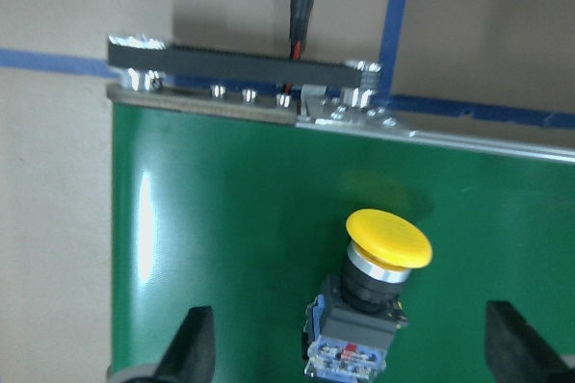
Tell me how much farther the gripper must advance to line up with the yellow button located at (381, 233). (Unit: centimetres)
roughly 3.5 cm
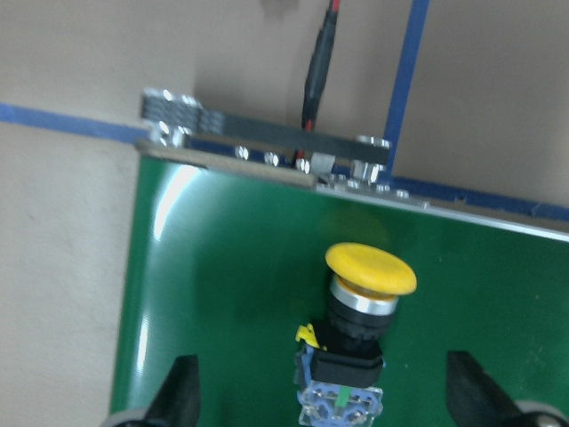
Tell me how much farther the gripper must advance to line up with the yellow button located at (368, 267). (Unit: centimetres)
roughly 2.3 cm
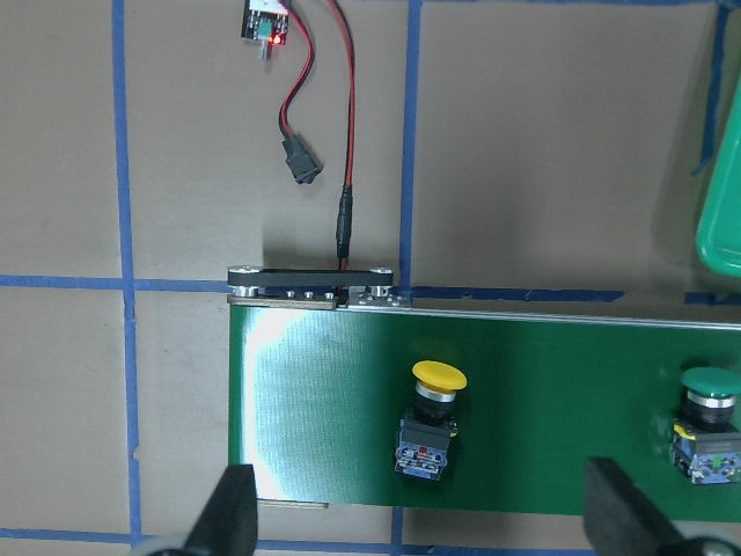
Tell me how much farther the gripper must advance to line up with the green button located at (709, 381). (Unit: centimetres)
roughly 21.3 cm
